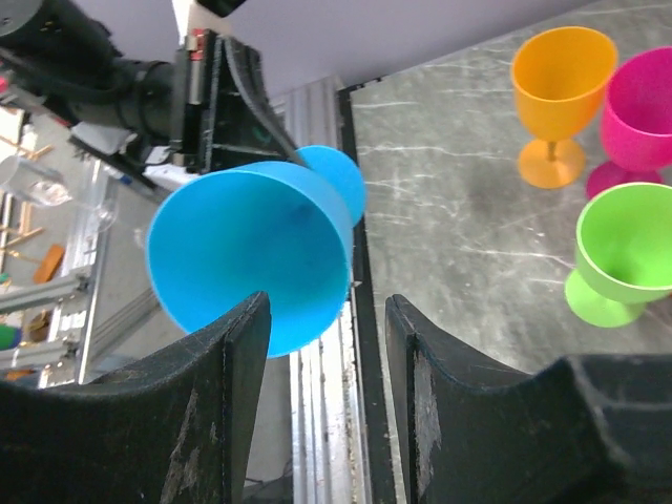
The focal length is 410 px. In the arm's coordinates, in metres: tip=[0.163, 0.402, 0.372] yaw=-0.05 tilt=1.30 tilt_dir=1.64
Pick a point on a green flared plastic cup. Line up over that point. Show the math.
Green flared plastic cup: pixel (612, 294)
Spot straight below the gripper: (462, 379)
Error right in the image ≈ 0.135 m
Error up in the image ≈ 0.048 m
Image right, in the arm's axes = (cos(yaw), sin(yaw)) = (cos(-0.05), sin(-0.05)) = (0.999, -0.050)
Image up, in the arm's axes = (-sin(yaw), cos(yaw)) = (0.050, 0.999)
Move = error right × image right + error up × image up = 0.135 × (0.999, -0.050) + 0.048 × (0.050, 0.999) = (0.137, 0.041) m
Goal = tip + move = (0.163, 0.402) + (0.137, 0.041) = (0.300, 0.443) m
Distance to move = √(0.137² + 0.041²) = 0.143 m
Lined up already (within 0.02 m)? 0.143 ≥ 0.02, so no
